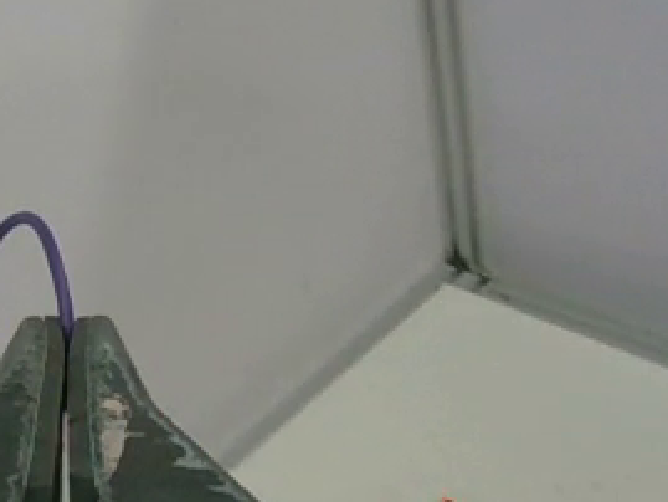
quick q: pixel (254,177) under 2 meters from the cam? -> yes
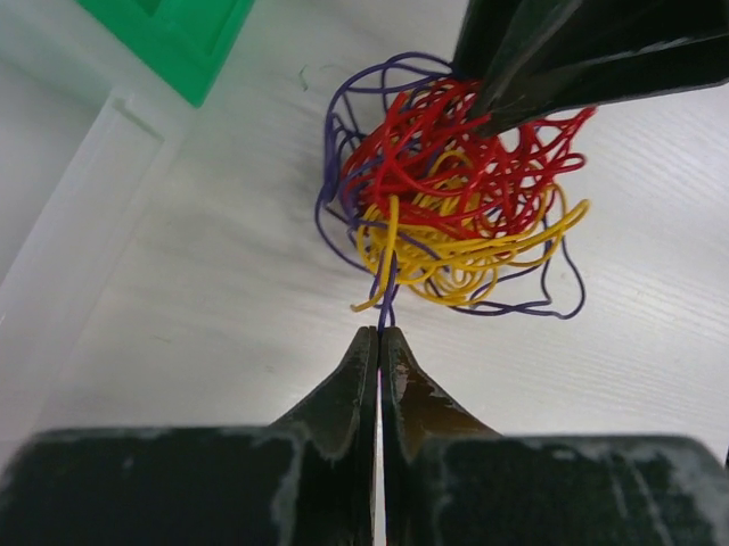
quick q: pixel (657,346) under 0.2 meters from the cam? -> no
